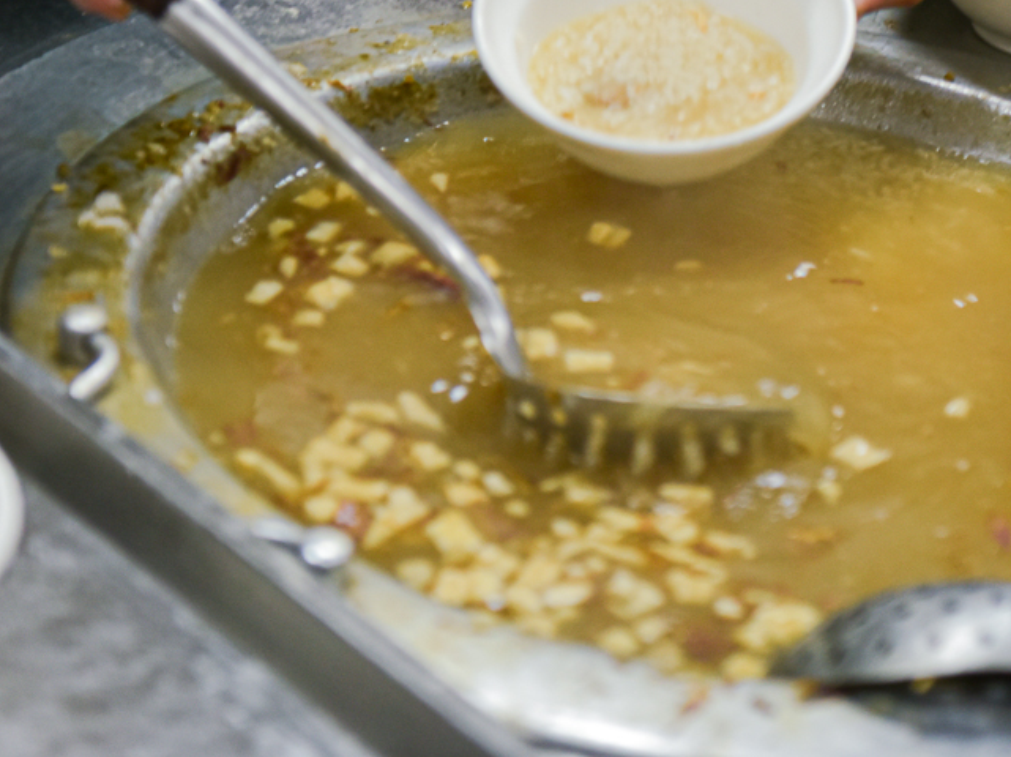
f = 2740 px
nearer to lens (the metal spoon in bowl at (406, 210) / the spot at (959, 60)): the metal spoon in bowl at (406, 210)
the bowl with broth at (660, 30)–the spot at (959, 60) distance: 13.6 cm
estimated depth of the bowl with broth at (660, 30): 100.9 cm
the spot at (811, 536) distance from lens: 86.8 cm
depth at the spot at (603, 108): 97.0 cm
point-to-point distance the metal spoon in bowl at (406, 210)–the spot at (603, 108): 9.6 cm
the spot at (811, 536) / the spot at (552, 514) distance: 8.2 cm
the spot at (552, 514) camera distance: 86.8 cm
